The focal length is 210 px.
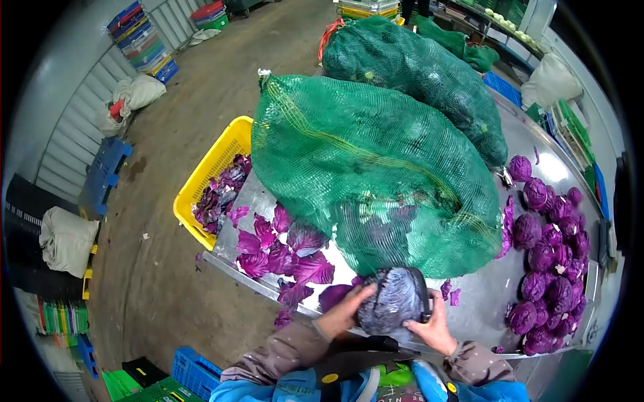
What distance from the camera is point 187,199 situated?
2.822ft

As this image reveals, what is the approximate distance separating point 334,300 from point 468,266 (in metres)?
0.352

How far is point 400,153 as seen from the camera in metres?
0.465

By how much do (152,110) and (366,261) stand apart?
117.67 inches

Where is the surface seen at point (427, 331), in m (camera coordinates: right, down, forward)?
(0.204, 0.230, 0.283)

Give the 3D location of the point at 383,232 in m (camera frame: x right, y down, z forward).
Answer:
(0.157, 0.062, 0.456)

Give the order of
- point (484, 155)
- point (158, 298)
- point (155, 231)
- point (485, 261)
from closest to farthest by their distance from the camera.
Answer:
point (485, 261), point (484, 155), point (158, 298), point (155, 231)

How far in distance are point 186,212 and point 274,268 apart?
26.19 inches

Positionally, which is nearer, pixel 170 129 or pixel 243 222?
pixel 243 222

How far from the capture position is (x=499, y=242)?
392 millimetres

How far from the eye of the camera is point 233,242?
20.84 inches

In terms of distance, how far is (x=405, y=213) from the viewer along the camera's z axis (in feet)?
1.605

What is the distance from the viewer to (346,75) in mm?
571

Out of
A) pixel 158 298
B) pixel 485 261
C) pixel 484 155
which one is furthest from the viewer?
pixel 158 298

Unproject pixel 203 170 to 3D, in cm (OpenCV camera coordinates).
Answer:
(-54.7, -17.0, 89.2)

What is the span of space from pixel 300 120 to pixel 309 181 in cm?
14.4

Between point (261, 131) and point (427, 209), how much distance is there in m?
0.447

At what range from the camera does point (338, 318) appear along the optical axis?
34.5cm

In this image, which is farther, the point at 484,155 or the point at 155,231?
the point at 155,231

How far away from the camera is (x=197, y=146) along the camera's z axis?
157.7 cm

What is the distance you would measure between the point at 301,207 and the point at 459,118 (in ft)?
1.634

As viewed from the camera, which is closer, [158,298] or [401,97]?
[401,97]

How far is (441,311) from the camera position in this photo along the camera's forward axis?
0.293 metres
